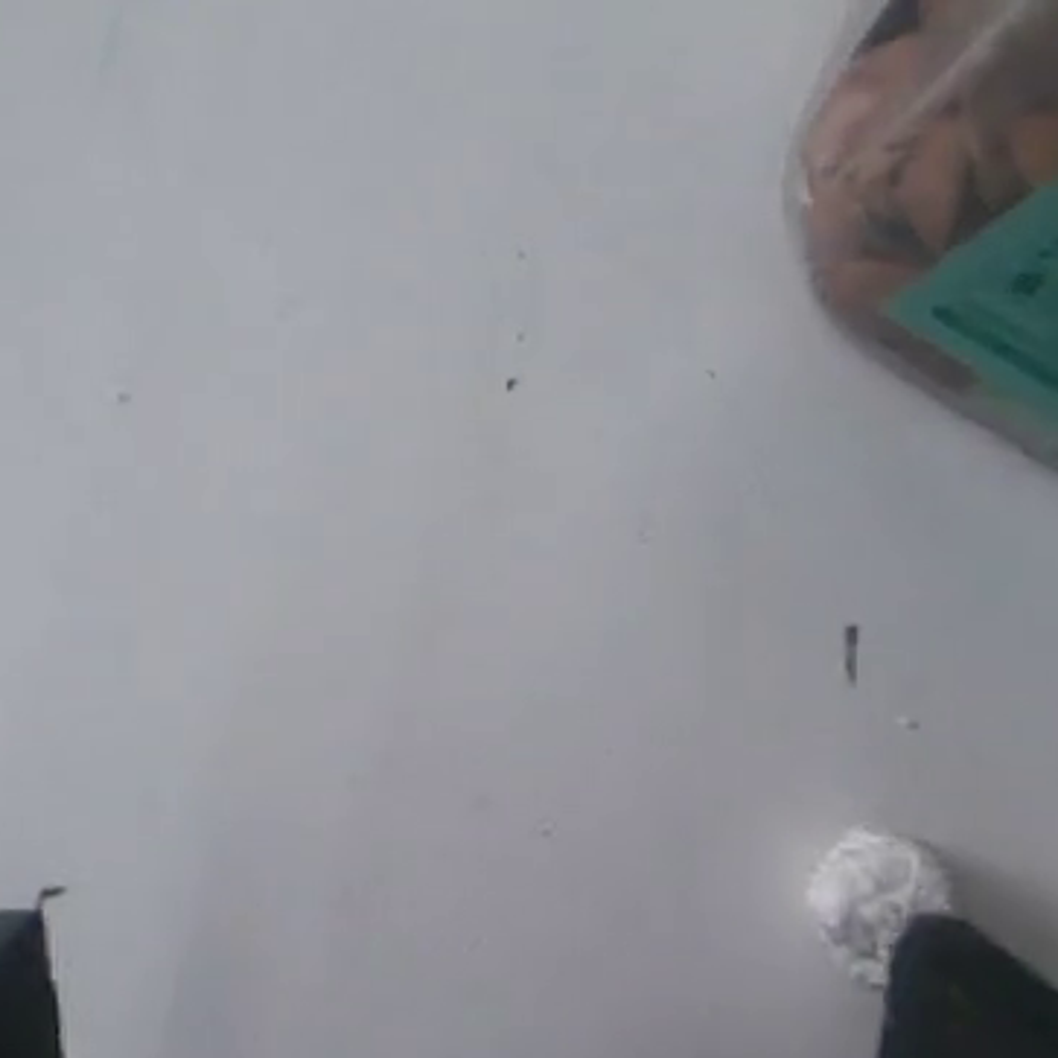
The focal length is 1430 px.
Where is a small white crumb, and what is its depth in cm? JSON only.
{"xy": [875, 881], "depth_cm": 17.3}
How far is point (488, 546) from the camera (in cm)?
17.9
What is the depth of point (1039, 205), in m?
0.15
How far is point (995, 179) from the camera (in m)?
0.15
